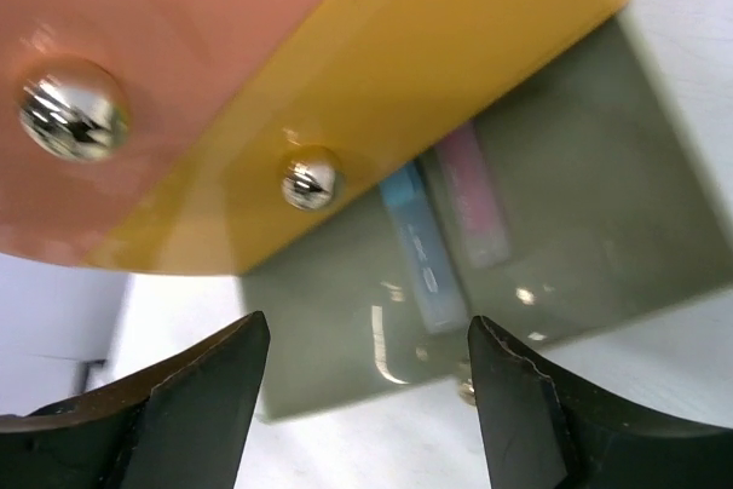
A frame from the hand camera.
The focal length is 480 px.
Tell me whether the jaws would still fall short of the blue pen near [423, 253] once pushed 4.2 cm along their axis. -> yes
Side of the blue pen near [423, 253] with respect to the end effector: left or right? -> Right, that's it.
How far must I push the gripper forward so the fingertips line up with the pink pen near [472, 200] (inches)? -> About 4.0 in.
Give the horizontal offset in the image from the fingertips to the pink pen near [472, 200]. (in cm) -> Best guess: 4.9 cm to the right.
